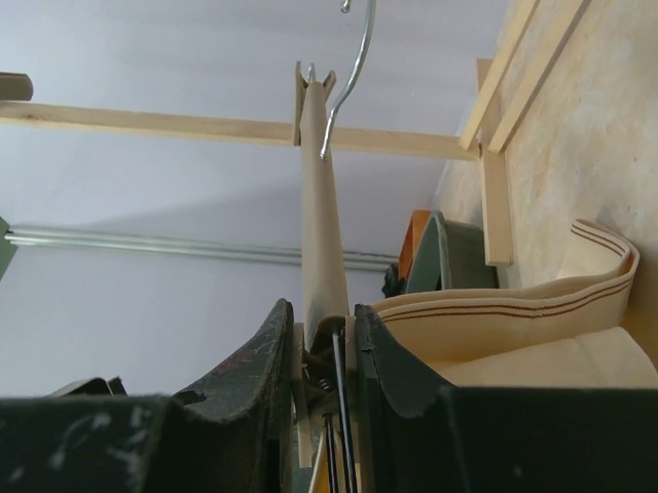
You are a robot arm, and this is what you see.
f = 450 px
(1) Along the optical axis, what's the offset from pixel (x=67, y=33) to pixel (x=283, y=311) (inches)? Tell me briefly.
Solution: I'd say -18.9 inches.
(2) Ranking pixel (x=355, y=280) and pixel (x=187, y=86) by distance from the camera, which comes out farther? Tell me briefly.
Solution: Farther: pixel (x=355, y=280)
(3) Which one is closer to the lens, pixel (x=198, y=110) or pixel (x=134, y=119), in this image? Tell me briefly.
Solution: Pixel (x=134, y=119) is closer.
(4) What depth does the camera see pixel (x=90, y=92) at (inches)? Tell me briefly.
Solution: Estimated at 27.3 inches.
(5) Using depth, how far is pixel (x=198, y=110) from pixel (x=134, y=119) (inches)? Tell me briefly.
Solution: My estimate is 8.9 inches.
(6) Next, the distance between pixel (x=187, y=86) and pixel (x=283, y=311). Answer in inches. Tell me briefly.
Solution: I get 24.7 inches.
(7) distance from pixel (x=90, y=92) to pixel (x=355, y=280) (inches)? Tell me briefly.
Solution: The distance is about 24.4 inches.
